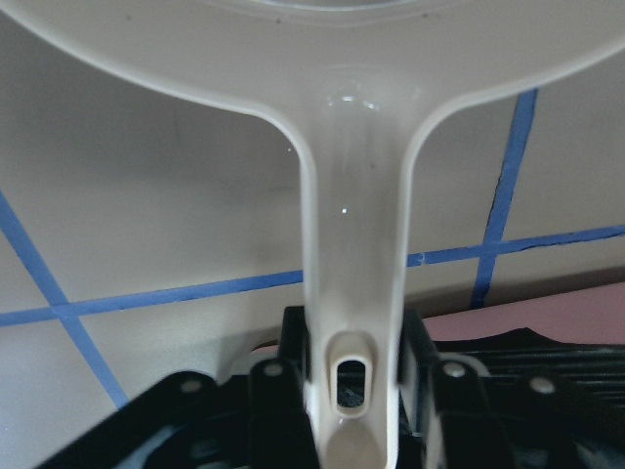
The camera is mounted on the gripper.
Comparing how far the surface at (379,155) and the surface at (177,234) are from the camera, the nearer is the surface at (379,155).
Comparing how far the surface at (180,380) and the surface at (53,82) are from the camera, the nearer is the surface at (180,380).
Of the surface at (55,168) and the surface at (362,75), the shallower in depth is the surface at (362,75).
The estimated depth of the surface at (197,42) from the camera is 5 in.
